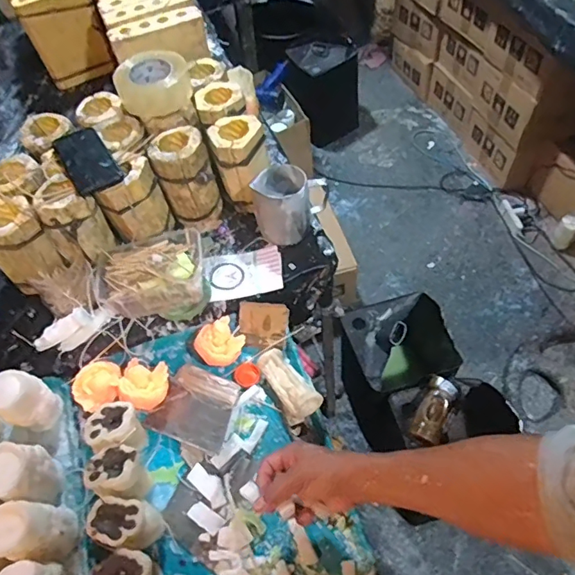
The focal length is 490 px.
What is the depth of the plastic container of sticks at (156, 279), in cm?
78.9
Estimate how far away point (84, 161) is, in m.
0.786
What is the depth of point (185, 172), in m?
0.813
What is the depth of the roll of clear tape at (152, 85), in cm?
87.2
